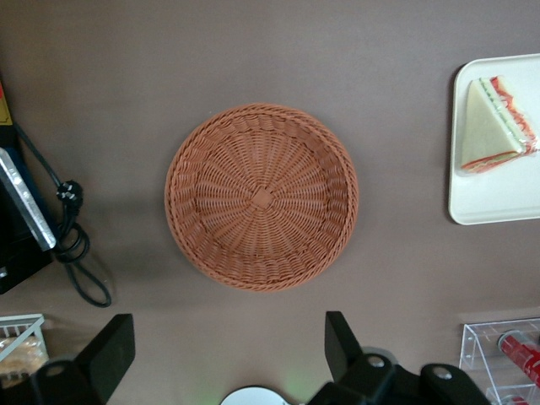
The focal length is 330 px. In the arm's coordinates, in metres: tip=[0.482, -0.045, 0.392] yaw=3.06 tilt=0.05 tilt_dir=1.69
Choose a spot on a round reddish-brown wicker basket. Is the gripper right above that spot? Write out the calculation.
Round reddish-brown wicker basket: pixel (261, 196)
Where the gripper would land: (261, 188)
Gap right in the picture: about 0.000 m
Gap up in the picture: about -0.012 m
Picture right, in the arm's axes = (cos(yaw), sin(yaw)) = (cos(3.06), sin(3.06)) = (-0.997, 0.082)
Picture up, in the arm's axes = (-sin(yaw), cos(yaw)) = (-0.082, -0.997)
Move = gap right * picture right + gap up * picture up = 0.000 * (-0.997, 0.082) + (-0.012) * (-0.082, -0.997) = (0.001, 0.012) m
Goal = tip + move = (0.482, -0.045) + (0.001, 0.012) = (0.483, -0.033) m
Distance to move = sqrt(0.001^2 + 0.012^2) = 0.012 m
Lined up (within 0.02 m)? 0.012 < 0.02, so yes
